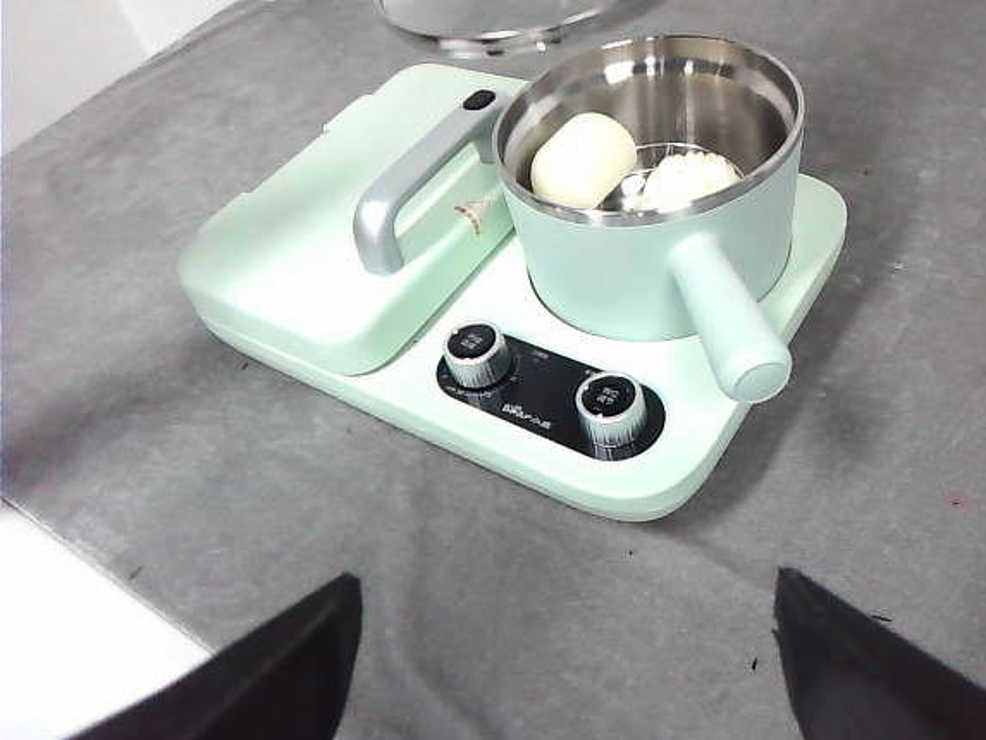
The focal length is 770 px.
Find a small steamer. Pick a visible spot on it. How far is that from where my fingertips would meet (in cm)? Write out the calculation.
Where the fingertips would meet: at (570, 596), depth: about 12.3 cm
Small steamer: at (647, 259), depth: about 36.9 cm
Ahead = object depth - fingertip depth = 36.9 - 12.3 = 24.6 cm
Right of the fingertips: about 3.9 cm
Down from the fingertips: about -10.2 cm
Total distance = sqrt(ahead^2 + right^2 + down^2) = sqrt(24.6^2 + 3.9^2 + (-10.2)^2) = 26.9 cm
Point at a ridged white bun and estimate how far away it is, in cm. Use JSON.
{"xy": [690, 178], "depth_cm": 39.6}
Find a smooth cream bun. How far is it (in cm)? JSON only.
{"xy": [584, 160], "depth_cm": 41.8}
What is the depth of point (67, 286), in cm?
63.6
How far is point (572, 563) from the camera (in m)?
0.405
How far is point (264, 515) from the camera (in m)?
0.457
